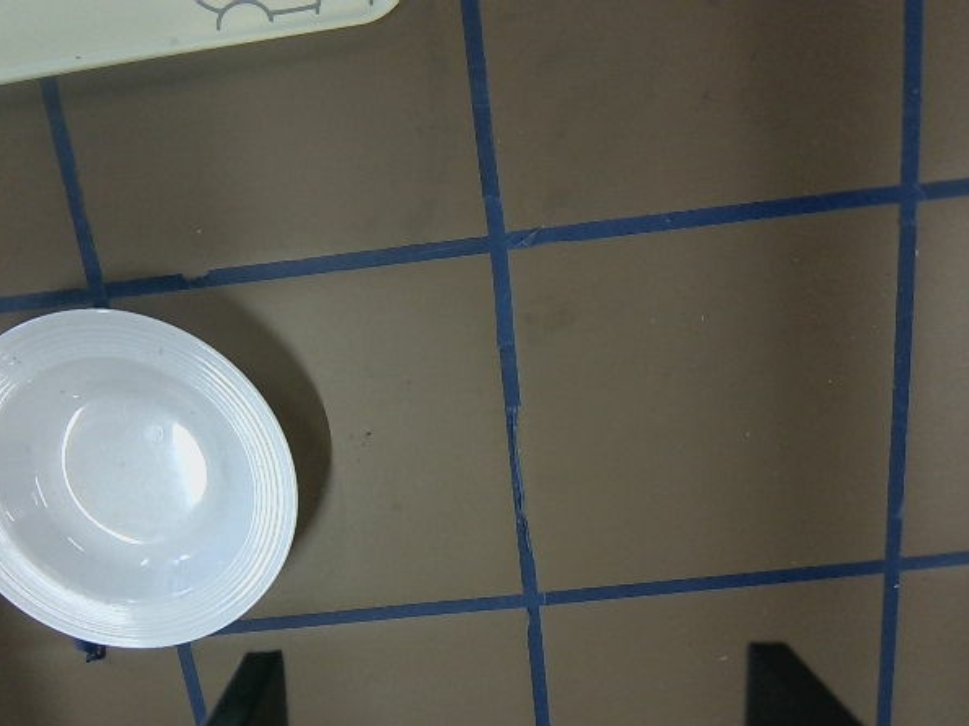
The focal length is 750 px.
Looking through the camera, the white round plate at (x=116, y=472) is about 486 mm away.
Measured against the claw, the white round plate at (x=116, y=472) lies left.
